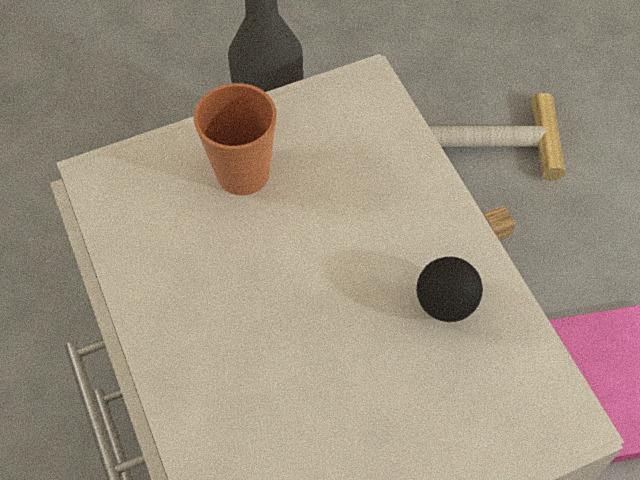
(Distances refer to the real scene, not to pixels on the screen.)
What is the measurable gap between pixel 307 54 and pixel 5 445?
593mm

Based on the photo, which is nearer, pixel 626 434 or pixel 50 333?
pixel 626 434

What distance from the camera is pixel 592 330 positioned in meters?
0.96

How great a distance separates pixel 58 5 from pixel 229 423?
0.75 meters

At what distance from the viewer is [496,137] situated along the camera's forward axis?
1.09m

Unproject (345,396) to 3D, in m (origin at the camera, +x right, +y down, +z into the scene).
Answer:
(0.020, 0.120, 0.709)

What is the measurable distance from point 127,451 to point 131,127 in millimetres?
405

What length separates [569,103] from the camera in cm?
113.9

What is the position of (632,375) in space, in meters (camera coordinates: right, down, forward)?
(0.315, 0.137, 0.933)

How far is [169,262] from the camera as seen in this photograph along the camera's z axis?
30.32 inches

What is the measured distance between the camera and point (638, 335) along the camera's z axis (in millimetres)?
956

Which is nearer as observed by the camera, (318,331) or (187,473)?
(187,473)

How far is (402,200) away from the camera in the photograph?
2.625 feet

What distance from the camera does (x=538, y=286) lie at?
101.0 cm

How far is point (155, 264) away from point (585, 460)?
0.37 metres

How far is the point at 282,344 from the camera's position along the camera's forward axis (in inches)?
28.80

